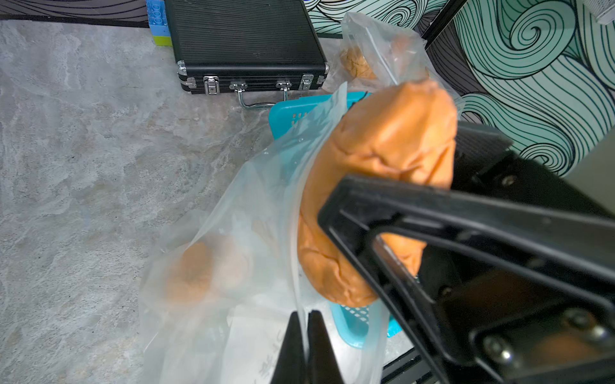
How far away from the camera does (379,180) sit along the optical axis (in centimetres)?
6.1

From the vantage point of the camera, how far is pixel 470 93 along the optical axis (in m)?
0.65

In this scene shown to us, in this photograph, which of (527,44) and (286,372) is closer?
(286,372)

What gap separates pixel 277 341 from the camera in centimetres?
34.2

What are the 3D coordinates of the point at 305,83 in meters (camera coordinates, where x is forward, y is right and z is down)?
(0.473, 0.003, -0.232)

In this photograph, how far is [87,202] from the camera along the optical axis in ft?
1.06

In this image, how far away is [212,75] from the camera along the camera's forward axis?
38.9cm

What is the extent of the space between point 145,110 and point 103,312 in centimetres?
30.9

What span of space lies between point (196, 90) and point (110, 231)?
0.27 m

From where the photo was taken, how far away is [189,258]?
338 mm

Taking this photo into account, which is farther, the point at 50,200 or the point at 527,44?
the point at 527,44

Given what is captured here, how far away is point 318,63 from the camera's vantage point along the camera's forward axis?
18.13 inches

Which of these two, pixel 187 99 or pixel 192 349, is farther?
pixel 187 99

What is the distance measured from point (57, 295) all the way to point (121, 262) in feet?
0.25

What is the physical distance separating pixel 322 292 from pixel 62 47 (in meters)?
0.59

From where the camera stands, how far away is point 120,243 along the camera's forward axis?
0.32 m

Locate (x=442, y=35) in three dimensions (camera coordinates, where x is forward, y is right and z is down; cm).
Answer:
(68.5, 44.2, -48.2)

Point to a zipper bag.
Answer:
(239, 233)
